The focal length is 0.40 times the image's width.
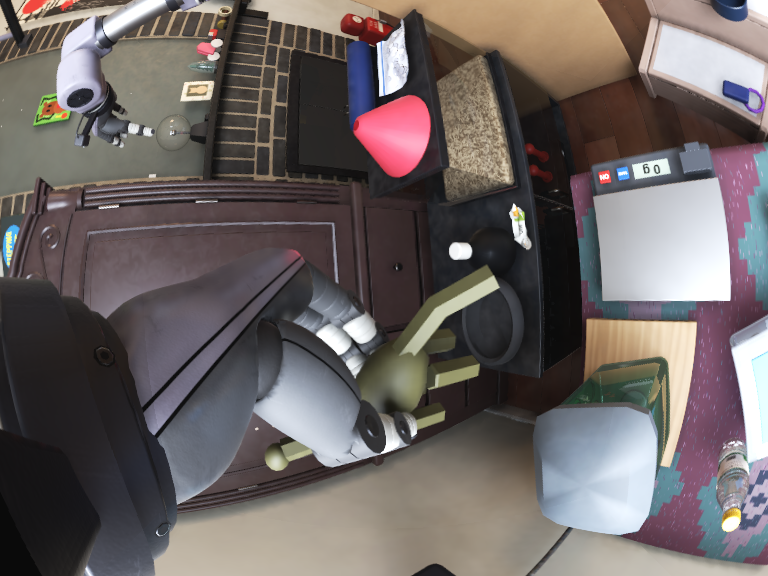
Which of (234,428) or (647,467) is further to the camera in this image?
(647,467)

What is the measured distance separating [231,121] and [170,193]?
0.98m

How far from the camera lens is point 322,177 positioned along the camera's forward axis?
1.62 meters

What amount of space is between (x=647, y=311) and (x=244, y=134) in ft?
5.80

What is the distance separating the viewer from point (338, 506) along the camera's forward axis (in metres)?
0.77

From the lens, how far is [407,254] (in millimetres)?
1029

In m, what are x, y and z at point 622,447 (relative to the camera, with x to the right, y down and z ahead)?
(0.266, 0.178, 0.235)

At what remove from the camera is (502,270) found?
0.78 metres

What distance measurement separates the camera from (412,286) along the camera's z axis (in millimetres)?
1039

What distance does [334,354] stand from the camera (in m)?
0.09

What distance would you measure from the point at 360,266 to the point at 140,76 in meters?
1.68

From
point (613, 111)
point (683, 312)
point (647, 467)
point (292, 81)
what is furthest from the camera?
point (292, 81)

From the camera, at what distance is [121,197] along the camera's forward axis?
548 mm

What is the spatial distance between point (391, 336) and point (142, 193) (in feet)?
2.79

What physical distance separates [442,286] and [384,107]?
24.29 inches

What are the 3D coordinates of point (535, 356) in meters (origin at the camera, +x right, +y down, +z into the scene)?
(0.404, 0.182, 0.734)

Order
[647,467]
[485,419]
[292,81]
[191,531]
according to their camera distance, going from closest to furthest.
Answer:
[647,467] → [191,531] → [485,419] → [292,81]

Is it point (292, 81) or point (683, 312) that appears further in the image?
point (292, 81)

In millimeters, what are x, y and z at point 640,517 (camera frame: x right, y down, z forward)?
(318, 285, 205)

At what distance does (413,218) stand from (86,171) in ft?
5.26

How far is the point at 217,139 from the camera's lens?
50.51 inches

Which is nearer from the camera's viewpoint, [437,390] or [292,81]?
[437,390]

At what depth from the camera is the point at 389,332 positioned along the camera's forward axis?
1.03 metres
